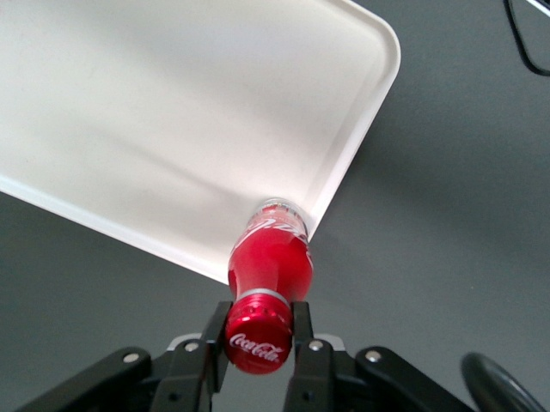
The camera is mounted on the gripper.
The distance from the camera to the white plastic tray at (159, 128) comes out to 11.2 inches.
